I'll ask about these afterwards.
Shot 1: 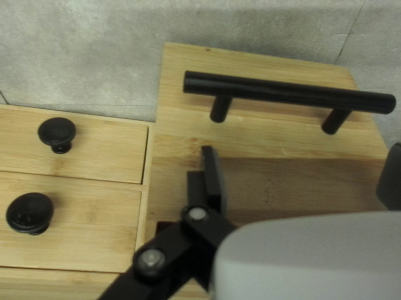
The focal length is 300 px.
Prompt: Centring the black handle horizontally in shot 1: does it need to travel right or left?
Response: right

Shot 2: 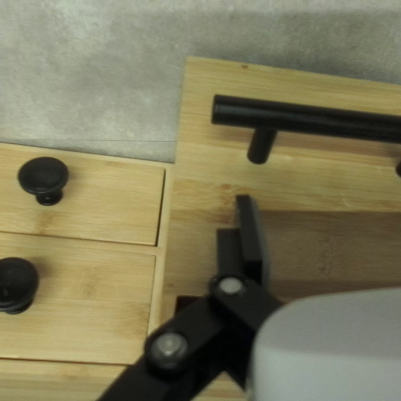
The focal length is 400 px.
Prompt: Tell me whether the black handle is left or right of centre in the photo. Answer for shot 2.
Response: left

